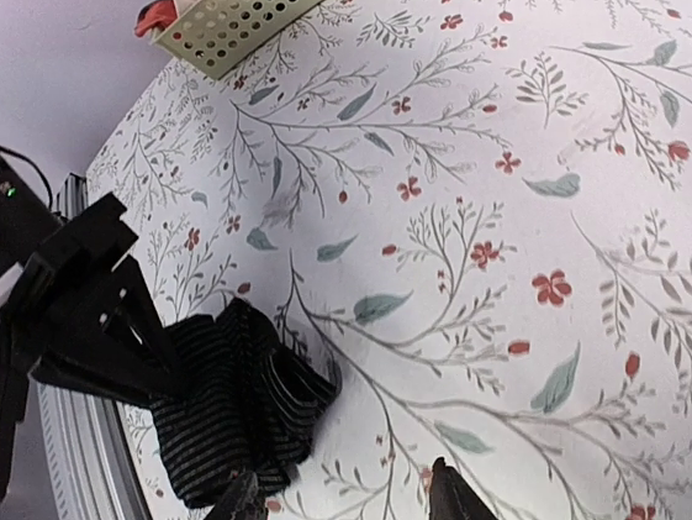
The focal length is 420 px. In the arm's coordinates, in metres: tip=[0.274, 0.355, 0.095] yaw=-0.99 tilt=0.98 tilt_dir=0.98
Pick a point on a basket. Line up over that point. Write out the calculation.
Basket: pixel (242, 12)
Spot straight below the gripper: (448, 467)
Error right in the image: about -0.124 m
Error up in the image: about 0.367 m
Image right, in the arm's axes = (cos(yaw), sin(yaw)) = (cos(-0.99), sin(-0.99)) = (0.549, -0.836)
Image up, in the arm's axes = (-sin(yaw), cos(yaw)) = (0.836, 0.549)
Move = error right * image right + error up * image up = -0.124 * (0.549, -0.836) + 0.367 * (0.836, 0.549) = (0.239, 0.305) m
Target = tip + move = (0.274, 0.355) + (0.239, 0.305) = (0.513, 0.660) m
Length of the move = sqrt(0.239^2 + 0.305^2) = 0.387 m
Lined up already (within 0.02 m)? 0.387 >= 0.02, so no
